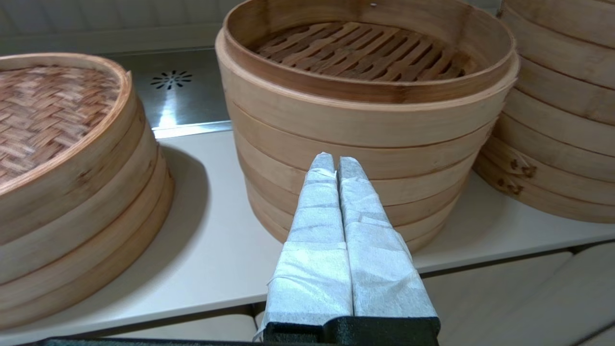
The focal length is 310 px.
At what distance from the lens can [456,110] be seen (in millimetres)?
207

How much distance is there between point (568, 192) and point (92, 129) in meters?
0.496

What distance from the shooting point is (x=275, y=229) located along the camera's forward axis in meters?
0.334

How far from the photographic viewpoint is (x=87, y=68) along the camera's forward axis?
14.35 inches

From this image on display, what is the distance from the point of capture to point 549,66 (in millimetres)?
304

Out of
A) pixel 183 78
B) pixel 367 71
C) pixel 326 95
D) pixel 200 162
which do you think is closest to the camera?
pixel 326 95

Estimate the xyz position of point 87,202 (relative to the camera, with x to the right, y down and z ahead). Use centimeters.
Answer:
(-18.5, 2.0, 26.0)

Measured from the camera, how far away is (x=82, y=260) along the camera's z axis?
27.6 centimetres

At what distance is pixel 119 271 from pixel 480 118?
0.357 m

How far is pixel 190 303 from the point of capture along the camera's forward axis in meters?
0.297

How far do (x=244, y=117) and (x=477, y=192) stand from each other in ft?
1.038

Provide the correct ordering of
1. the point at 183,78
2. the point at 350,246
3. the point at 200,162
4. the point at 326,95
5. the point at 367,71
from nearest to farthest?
the point at 350,246
the point at 326,95
the point at 367,71
the point at 200,162
the point at 183,78

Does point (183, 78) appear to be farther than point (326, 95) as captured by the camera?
Yes

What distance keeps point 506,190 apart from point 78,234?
467mm

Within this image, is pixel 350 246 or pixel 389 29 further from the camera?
pixel 389 29

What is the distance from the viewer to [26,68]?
370 mm

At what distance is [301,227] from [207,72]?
0.636 metres

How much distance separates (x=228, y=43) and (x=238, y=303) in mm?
236

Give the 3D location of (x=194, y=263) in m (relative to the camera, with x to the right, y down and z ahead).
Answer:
(-0.119, 0.090, 0.327)

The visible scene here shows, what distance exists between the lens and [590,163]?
31.9 centimetres

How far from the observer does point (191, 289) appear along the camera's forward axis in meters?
0.307

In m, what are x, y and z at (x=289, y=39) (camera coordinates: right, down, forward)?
(-0.021, -0.160, 0.359)

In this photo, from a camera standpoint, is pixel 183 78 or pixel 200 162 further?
pixel 183 78
